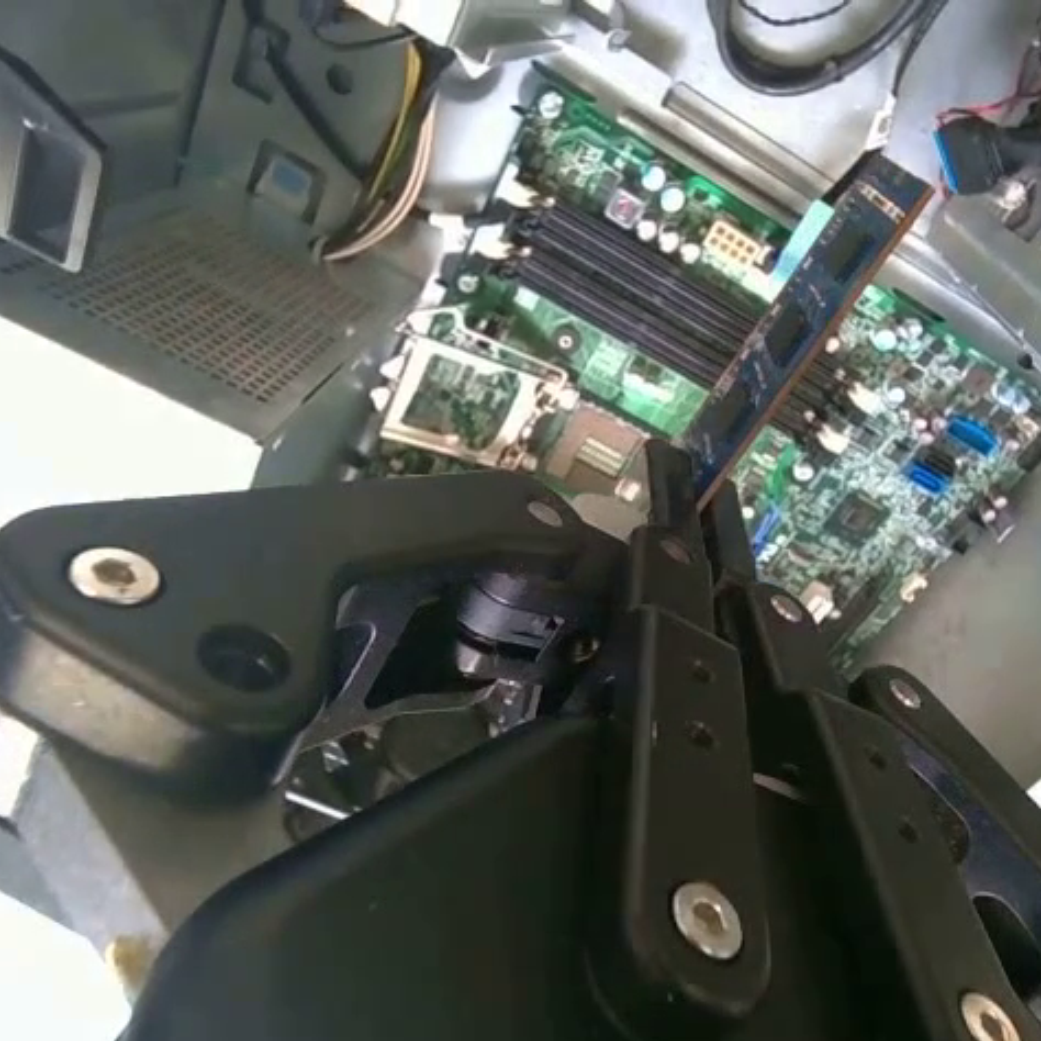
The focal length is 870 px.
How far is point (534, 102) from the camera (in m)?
0.302
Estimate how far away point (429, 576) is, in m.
0.097
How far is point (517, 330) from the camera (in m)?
0.345
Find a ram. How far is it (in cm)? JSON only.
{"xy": [809, 299], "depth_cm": 14.0}
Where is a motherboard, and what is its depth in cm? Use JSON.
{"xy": [870, 484], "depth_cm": 37.2}
